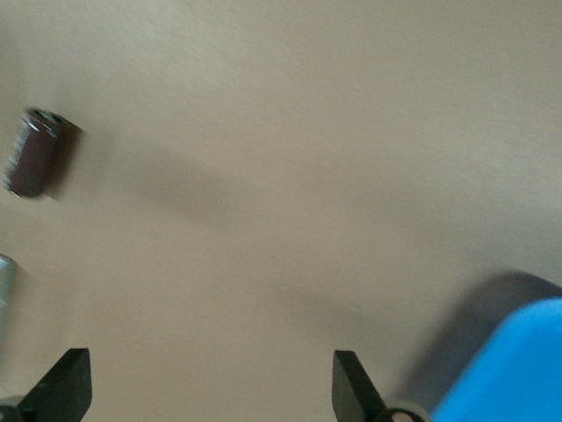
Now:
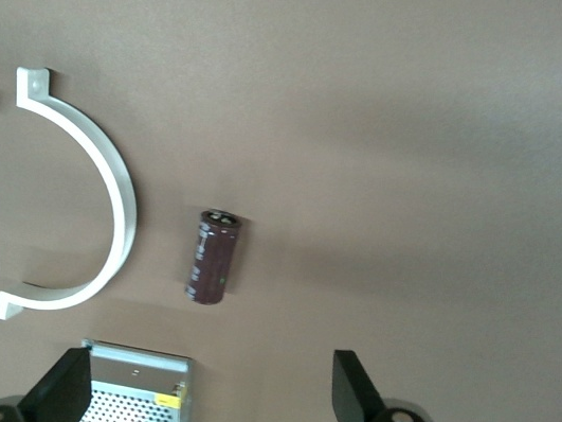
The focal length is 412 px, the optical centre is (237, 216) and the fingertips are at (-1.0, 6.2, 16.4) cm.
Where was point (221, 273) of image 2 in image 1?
[38, 169]
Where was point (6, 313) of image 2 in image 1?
out of view
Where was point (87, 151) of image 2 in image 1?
out of view
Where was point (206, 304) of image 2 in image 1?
[24, 199]
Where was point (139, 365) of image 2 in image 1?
out of view
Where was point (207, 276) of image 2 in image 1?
[24, 168]
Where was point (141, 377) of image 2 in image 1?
out of view
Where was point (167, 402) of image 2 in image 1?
out of view
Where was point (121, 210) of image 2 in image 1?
out of view
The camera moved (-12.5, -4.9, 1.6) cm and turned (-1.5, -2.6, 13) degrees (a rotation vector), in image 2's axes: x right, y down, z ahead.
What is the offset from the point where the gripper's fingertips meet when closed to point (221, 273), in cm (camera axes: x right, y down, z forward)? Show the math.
Same point in image 1: (38, 169)
Lens distortion: small
Corrected for the turn = (38, 169) rotated by (1.5, 2.6, -13) degrees = (54, 202)
Shift in x = 54 - 221 = -167 px
Pixels from centre = 54 - 237 = -183 px
Depth = (focal length * move right - pixels from centre * move ahead) / shift = (412 * (-12.5) - (-183) * 1.6) / (-167) = (-5150 - (-292.8)) / (-167) = -4857.2 / (-167) = 29.1 cm
Right of the camera = (x - centre x) * depth / focal length = (221 - 237) * 29.1 / 412 = -1.1 cm
Down from the camera = (y - centre y) * depth / focal length = (273 - 216) * 29.1 / 412 = 4.0 cm
Offset = (right, down, depth) - fingertips = (-1.1, 4.0, 29.1) - (-1.0, 6.2, 16.4) = (-0.1, -2.2, 12.7) cm
Between the fingers? no
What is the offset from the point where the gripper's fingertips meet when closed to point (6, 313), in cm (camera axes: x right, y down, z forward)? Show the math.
Same point in image 1: out of view, so can't triangulate
Depth ≈ 32.6 cm
Right of the camera ≈ -18.5 cm
Down from the camera ≈ 7.7 cm
Offset = (right, down, depth) - fingertips = (-18.5, 7.7, 32.6) - (-1.0, 6.2, 16.4) = (-17.5, 1.5, 16.2) cm
Between the fingers? no
